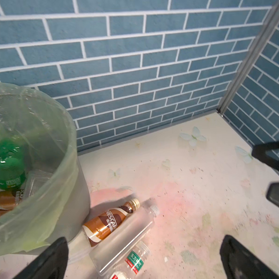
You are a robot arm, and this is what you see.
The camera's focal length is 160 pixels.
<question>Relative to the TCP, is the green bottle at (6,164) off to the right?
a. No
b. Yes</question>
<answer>a</answer>
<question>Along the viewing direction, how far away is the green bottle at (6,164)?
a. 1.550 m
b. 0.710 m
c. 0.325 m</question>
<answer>c</answer>
